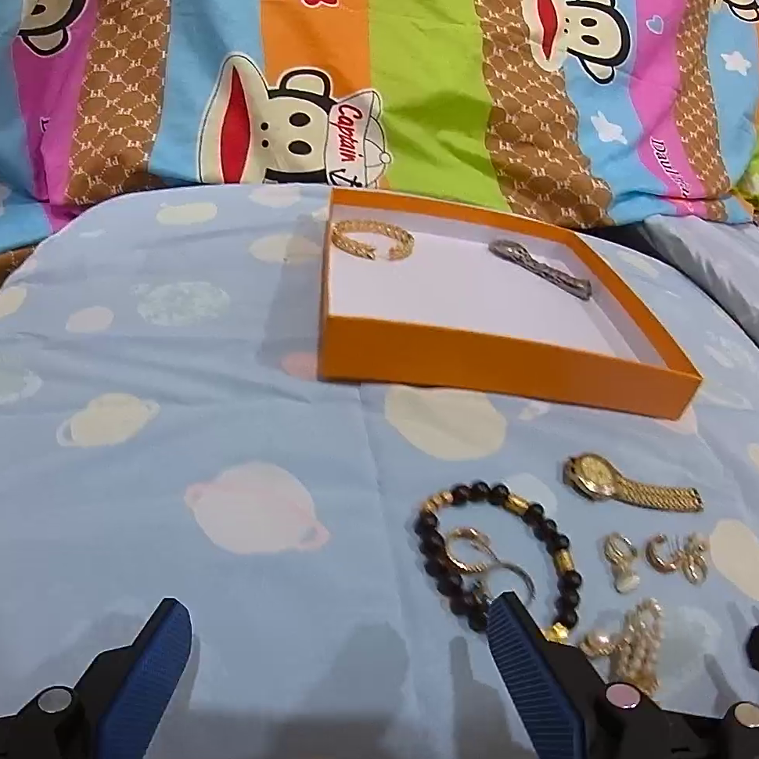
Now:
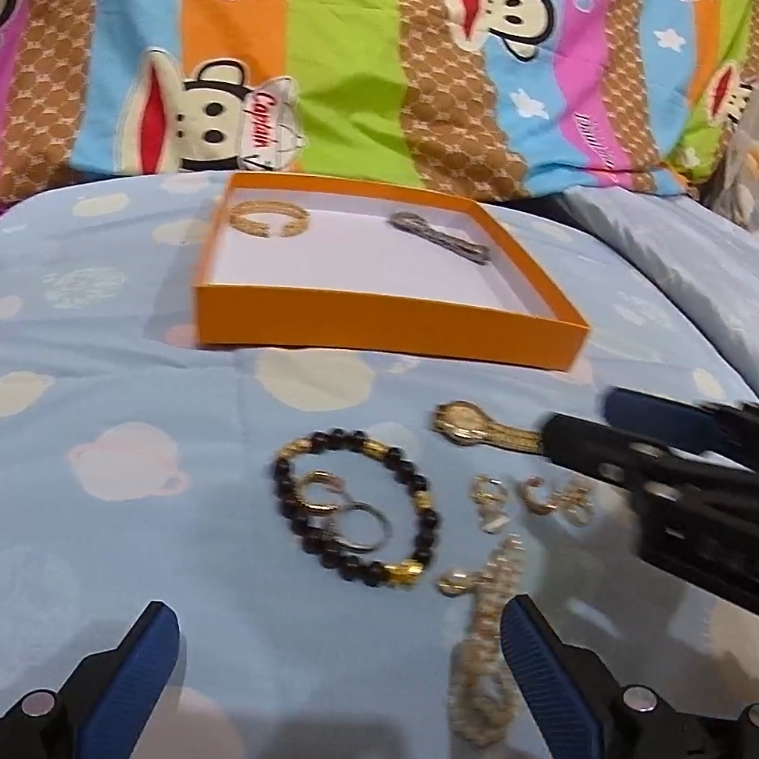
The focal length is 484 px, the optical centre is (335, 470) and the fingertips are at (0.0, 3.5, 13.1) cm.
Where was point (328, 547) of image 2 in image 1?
[481, 610]
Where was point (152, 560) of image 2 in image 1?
[293, 623]
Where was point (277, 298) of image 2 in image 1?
[407, 334]
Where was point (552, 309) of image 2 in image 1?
[662, 355]
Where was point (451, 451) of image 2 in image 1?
[583, 506]
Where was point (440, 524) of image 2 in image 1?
[580, 585]
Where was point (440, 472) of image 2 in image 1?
[574, 529]
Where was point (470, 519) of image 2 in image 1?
[603, 578]
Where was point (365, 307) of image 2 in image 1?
[493, 348]
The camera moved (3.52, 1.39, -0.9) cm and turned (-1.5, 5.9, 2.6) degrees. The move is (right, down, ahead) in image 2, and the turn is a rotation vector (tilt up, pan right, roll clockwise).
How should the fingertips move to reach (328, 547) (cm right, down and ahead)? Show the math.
Match in image 1: (481, 610)
Lens distortion: too large to triangulate
Depth: about 16.0 cm
Right of the camera = (x - centre x) * depth / focal length = (328 - 335) * 16.0 / 484 = -0.2 cm
Down from the camera = (y - centre y) * depth / focal length = (547 - 470) * 16.0 / 484 = 2.5 cm
From the fingertips = (right, down, depth) - fingertips = (-0.2, 2.5, 16.0) - (0.0, 3.5, 13.1) = (-0.2, -1.0, 2.9) cm
Between the fingers? no
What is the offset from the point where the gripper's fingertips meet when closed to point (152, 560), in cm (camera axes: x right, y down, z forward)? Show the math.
Match in image 1: (293, 623)
Lens distortion: too large to triangulate
Depth: about 15.1 cm
Right of the camera: about -6.1 cm
Down from the camera: about 3.0 cm
From the fingertips = (right, down, depth) - fingertips = (-6.1, 3.0, 15.1) - (0.0, 3.5, 13.1) = (-6.1, -0.5, 2.0) cm
Between the fingers? no
